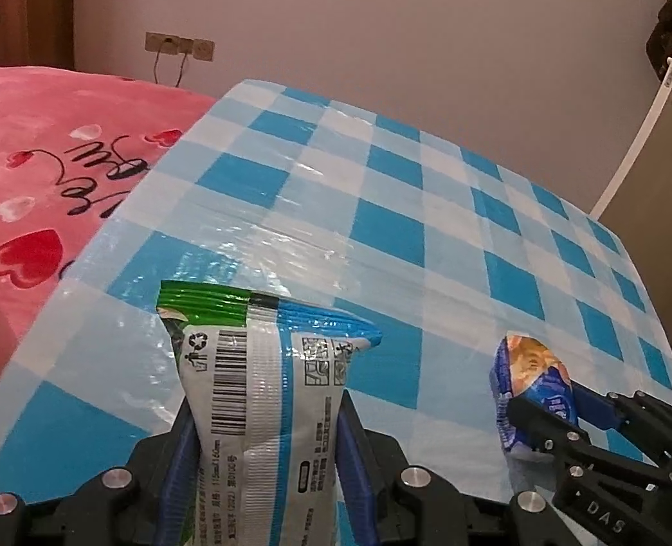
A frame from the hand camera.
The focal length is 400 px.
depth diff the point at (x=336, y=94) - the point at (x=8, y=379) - 1284 millimeters
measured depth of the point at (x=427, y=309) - 245 millimeters
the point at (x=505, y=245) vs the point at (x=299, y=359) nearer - the point at (x=299, y=359)
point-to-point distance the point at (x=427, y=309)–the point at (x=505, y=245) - 144 millimeters
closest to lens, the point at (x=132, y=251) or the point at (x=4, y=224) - the point at (x=132, y=251)
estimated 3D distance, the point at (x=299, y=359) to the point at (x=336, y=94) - 1479 millimeters
